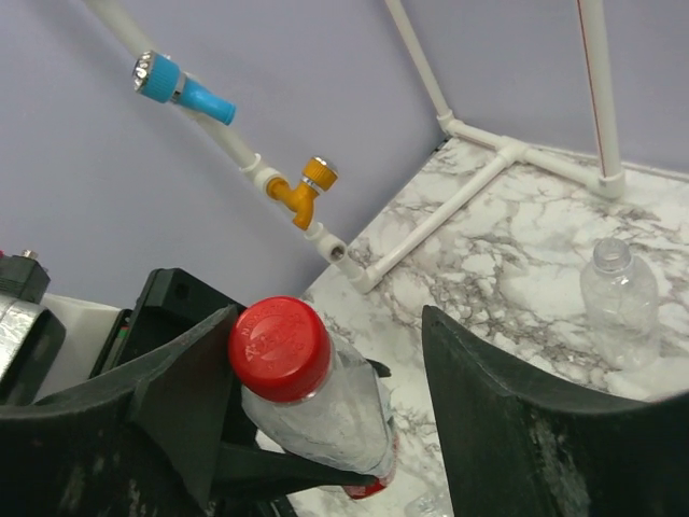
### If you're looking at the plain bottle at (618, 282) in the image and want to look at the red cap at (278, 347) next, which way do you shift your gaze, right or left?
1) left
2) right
1)

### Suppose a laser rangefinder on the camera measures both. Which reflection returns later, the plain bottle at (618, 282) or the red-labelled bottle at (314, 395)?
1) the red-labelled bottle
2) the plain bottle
2)

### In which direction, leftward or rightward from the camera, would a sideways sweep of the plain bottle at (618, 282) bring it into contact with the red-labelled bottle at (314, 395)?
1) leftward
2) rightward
1)

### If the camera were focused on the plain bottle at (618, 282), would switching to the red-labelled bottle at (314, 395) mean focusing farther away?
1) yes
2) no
2)

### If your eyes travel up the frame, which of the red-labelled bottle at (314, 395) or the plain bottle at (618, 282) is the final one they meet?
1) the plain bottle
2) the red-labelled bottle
1)

